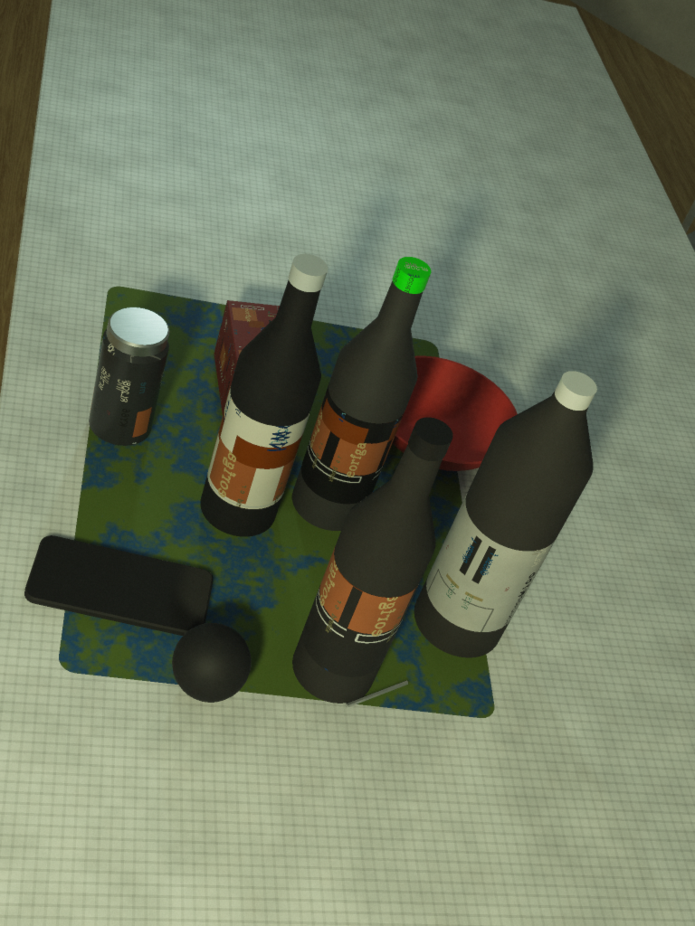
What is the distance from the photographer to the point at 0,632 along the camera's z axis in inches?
43.04

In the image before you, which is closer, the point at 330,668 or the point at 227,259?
the point at 330,668

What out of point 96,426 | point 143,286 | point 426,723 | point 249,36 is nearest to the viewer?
point 426,723

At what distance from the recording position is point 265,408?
1127mm

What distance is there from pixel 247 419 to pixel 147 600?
0.185m

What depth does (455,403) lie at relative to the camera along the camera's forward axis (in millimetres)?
1450

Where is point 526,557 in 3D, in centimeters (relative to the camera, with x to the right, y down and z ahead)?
(15.5, 8.2, 111.2)

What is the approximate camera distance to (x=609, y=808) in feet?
3.704

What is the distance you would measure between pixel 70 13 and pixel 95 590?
1.091m

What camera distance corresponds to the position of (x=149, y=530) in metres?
1.218

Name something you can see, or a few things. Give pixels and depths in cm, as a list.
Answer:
- bottle (373, 574): 101.5 cm

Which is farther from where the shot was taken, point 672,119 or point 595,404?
point 672,119

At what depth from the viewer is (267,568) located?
1.222m

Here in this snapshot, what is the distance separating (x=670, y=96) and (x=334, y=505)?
3.518 metres

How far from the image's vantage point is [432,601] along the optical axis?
46.87 inches

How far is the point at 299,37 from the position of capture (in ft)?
6.632

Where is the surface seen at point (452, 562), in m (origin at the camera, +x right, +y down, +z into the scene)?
(0.094, 0.090, 1.150)

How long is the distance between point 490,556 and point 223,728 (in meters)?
0.272
